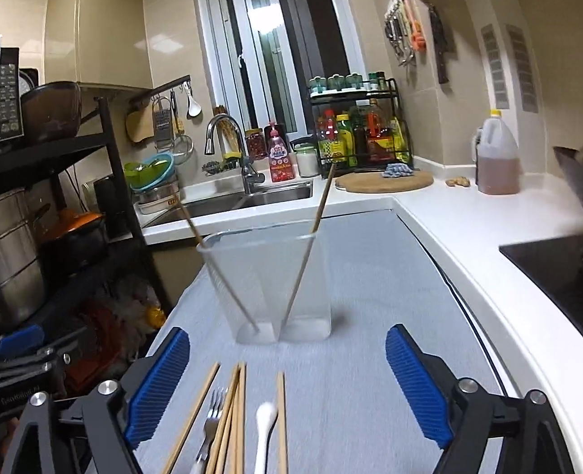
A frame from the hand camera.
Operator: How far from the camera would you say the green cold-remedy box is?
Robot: I'd need a view that shows the green cold-remedy box, and this one doesn't.
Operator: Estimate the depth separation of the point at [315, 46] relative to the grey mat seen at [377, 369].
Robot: Behind the grey mat seen at [377, 369], at a greater camera distance, sits the point at [315, 46], by 87.0cm.
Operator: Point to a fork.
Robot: [208, 427]
